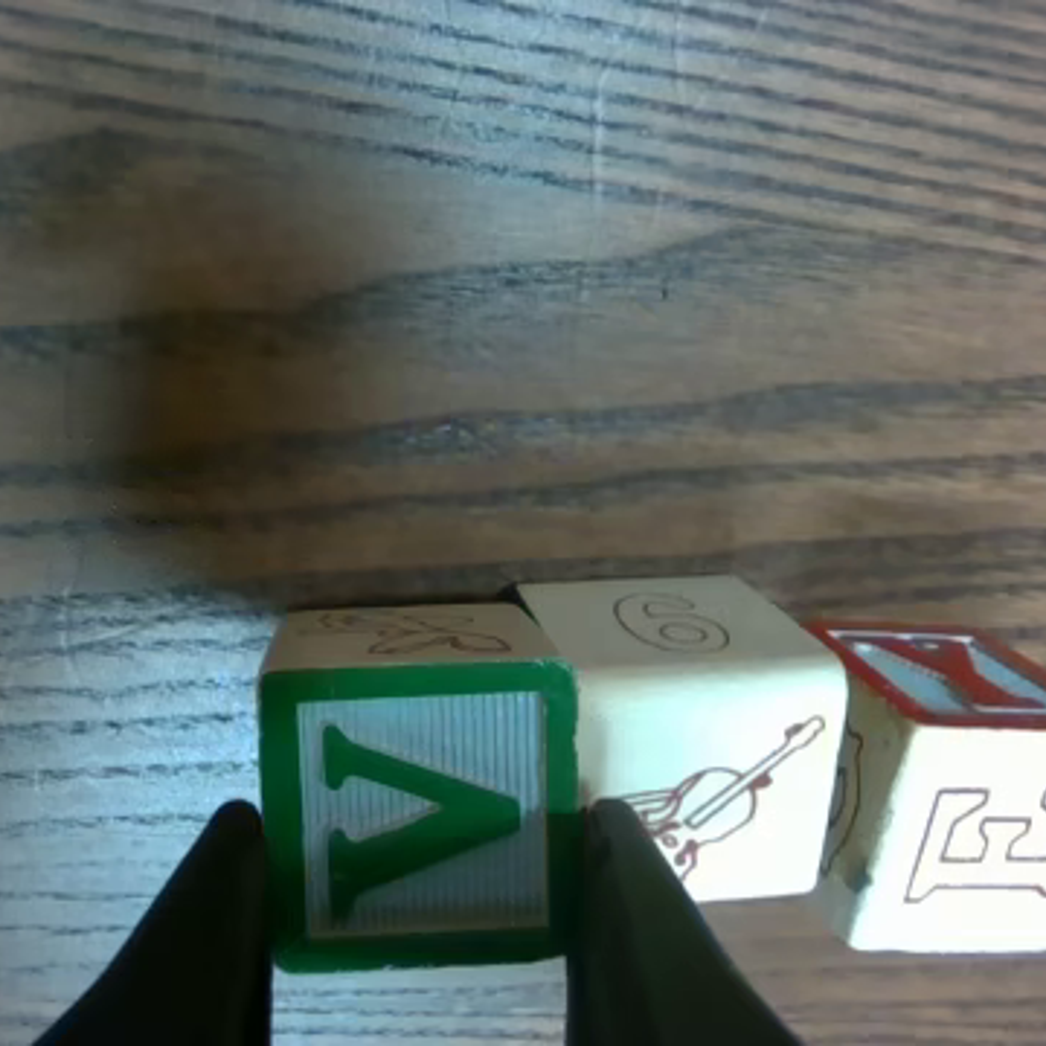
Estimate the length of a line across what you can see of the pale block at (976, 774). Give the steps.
Real size ≈ 4.0 cm
Endpoints: (976, 631), (976, 951)
Size in the image = 951 − 631 = 320 px
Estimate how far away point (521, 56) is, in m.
0.10
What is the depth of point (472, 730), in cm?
8.8
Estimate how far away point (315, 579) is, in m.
0.12
